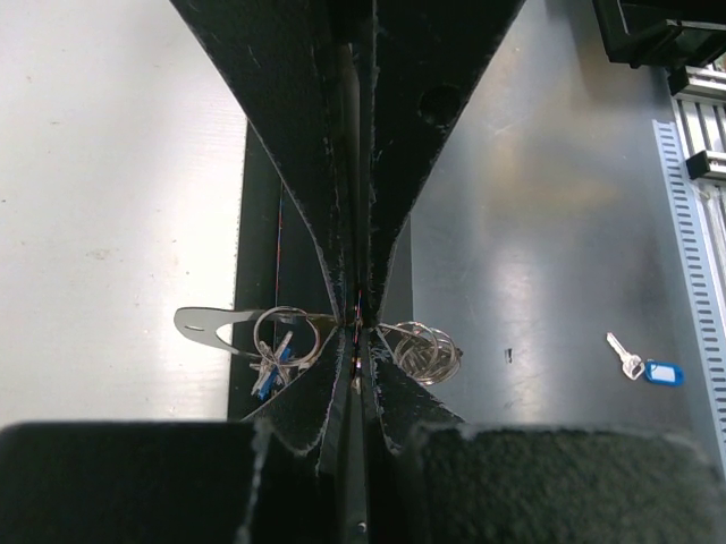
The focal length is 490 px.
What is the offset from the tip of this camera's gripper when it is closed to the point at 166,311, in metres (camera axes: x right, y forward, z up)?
(-0.166, 0.269, -0.013)

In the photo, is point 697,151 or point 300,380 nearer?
point 300,380

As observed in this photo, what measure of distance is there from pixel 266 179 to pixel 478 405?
0.963ft

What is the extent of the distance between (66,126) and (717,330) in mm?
713

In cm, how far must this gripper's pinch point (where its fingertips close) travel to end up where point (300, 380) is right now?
5.1

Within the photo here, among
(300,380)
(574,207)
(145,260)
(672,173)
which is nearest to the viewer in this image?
(300,380)

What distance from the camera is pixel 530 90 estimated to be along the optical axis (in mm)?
591

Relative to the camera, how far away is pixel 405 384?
97 mm

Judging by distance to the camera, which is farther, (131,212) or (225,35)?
(131,212)

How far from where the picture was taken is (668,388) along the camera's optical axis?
0.517 m

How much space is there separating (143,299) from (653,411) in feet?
1.676

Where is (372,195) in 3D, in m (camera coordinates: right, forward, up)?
(0.002, 0.104, 0.016)

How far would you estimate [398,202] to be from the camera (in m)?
0.106

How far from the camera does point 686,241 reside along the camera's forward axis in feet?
1.915

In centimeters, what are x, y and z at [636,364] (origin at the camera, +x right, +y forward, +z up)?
(29.0, 51.4, -9.8)

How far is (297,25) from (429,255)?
0.428m

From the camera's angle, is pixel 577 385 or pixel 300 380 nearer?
pixel 300 380

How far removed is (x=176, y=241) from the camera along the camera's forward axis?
43.7 centimetres

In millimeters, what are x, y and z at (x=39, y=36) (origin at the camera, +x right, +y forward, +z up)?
(-305, 462, 222)

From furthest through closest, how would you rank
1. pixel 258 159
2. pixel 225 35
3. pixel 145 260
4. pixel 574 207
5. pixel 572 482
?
pixel 574 207 → pixel 258 159 → pixel 145 260 → pixel 225 35 → pixel 572 482

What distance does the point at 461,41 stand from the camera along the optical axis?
0.240 ft

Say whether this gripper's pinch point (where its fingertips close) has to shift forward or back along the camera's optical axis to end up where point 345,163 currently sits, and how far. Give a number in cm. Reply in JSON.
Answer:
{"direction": "back", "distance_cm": 4.8}

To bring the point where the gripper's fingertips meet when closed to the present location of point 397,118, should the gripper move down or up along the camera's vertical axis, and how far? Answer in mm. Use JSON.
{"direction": "up", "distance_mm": 47}

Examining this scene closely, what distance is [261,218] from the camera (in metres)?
0.463

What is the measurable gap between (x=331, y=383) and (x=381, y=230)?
0.037m

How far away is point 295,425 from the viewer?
0.076 m

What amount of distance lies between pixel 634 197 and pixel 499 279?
222 millimetres
